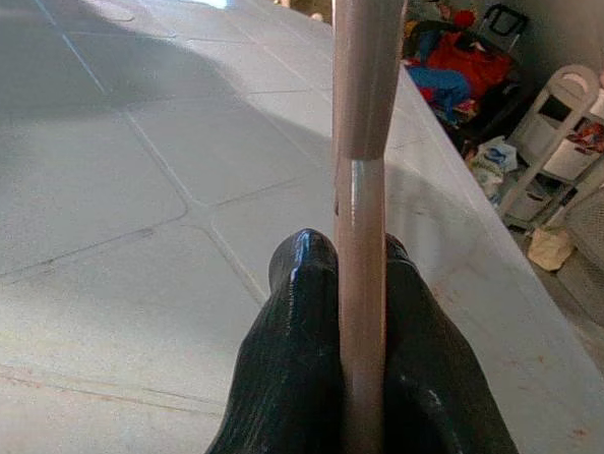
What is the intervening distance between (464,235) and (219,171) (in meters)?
0.19

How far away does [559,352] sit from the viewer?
0.813ft

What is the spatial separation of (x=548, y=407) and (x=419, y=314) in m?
0.19

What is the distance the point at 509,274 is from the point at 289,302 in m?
0.28

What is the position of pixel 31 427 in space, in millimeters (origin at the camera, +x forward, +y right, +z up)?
(107, -70, -52)

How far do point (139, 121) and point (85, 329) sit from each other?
5.88 inches

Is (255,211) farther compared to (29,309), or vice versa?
(255,211)

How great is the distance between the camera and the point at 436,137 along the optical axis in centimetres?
46.4

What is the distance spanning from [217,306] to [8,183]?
0.325ft

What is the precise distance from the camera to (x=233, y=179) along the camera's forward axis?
0.778 feet

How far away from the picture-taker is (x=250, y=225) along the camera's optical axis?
0.697 feet

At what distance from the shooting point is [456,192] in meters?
0.36

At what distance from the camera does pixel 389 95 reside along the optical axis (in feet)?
0.21

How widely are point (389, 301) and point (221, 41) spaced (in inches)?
16.39

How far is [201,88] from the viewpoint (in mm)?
314

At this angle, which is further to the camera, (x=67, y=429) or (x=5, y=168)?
(x=5, y=168)

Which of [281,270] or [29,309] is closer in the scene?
[281,270]

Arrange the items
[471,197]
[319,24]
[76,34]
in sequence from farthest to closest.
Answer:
[319,24], [471,197], [76,34]

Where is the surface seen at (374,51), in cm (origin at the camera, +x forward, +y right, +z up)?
(6.3, 1.1, 2.7)

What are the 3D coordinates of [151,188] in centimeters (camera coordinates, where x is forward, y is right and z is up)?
(20.3, -7.5, 1.9)

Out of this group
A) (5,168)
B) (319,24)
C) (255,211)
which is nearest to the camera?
(5,168)

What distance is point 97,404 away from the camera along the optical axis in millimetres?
117

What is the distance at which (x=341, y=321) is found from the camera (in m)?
0.06
